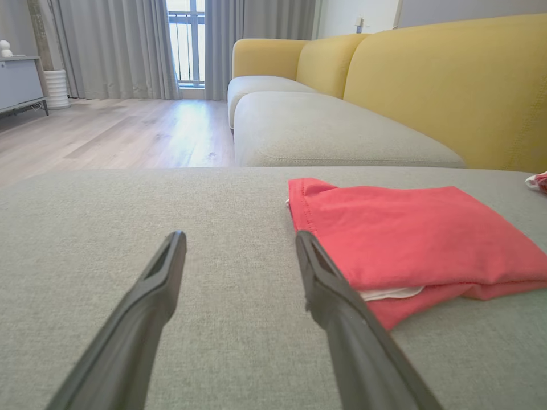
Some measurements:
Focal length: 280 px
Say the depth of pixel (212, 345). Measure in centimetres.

Somewhere near 17.5 centimetres.

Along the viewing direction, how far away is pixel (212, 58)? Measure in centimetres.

It's about 336.8 centimetres away.

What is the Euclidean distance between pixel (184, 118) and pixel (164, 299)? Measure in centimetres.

About 270.4 centimetres, straight-line.

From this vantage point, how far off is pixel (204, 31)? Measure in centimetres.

322.8 centimetres.

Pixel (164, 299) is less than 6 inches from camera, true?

yep

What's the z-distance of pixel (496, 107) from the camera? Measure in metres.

Roughly 0.730 metres from the viewpoint.

